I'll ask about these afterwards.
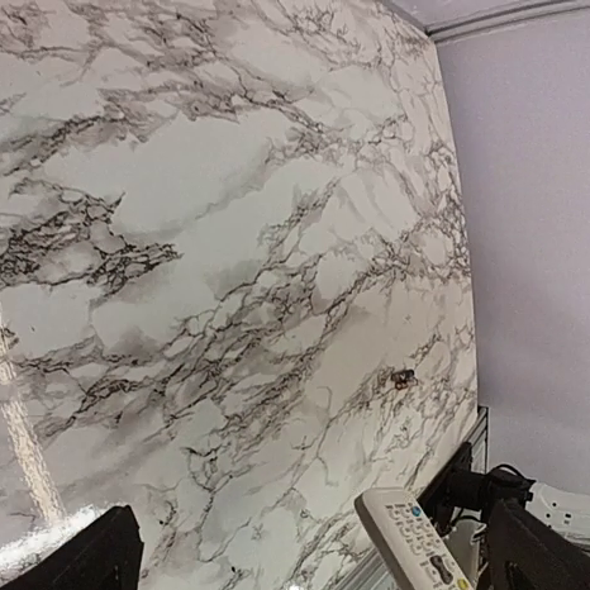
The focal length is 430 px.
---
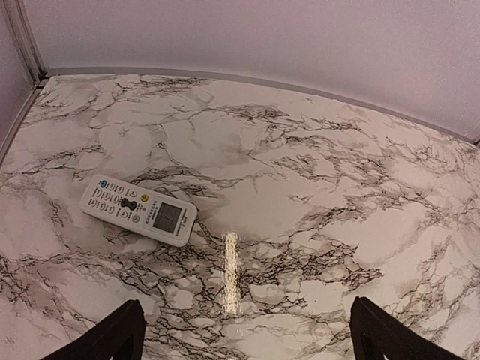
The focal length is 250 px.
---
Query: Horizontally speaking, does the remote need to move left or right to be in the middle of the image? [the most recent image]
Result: right
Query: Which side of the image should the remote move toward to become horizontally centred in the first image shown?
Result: left
